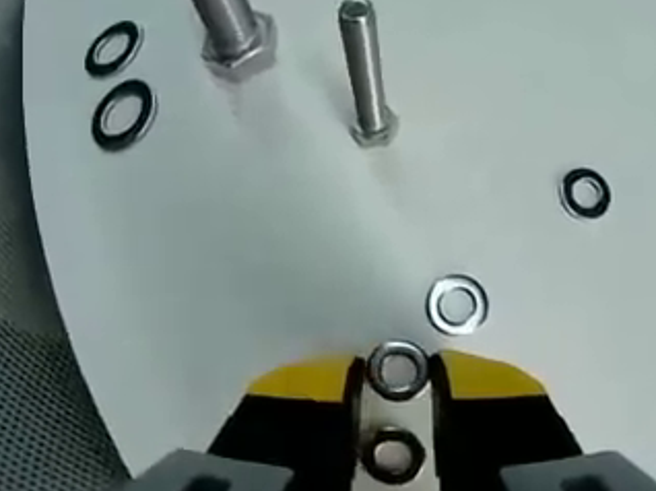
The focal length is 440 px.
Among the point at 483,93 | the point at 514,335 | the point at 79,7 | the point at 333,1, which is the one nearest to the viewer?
the point at 514,335

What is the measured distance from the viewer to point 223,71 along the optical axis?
0.167m

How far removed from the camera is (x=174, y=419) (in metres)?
0.138

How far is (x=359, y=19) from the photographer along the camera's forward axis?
94 millimetres

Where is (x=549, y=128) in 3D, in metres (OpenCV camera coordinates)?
(0.081, -0.041, 0.140)

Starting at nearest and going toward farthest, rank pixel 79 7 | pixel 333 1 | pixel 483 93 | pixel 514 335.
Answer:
1. pixel 514 335
2. pixel 483 93
3. pixel 333 1
4. pixel 79 7

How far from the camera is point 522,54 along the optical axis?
0.150 m

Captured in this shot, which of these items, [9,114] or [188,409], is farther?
[9,114]

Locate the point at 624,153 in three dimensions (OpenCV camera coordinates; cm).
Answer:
(11.0, -3.0, 13.3)

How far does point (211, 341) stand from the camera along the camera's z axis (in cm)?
14.3

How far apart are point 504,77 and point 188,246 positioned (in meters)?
0.135

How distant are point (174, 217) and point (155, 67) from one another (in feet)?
0.255

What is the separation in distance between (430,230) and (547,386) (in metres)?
0.065

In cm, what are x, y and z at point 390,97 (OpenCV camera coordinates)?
(2.3, -5.5, 15.4)

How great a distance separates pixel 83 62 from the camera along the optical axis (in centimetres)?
19.2

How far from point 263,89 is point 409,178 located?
0.070 meters

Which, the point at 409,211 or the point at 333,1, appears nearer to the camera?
the point at 409,211

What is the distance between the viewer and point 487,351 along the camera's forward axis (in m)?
0.127

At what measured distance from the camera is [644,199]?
0.418 feet

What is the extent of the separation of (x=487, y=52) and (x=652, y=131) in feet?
0.250

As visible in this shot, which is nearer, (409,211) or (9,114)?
(409,211)

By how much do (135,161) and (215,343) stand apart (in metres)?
0.082

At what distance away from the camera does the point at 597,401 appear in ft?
0.378
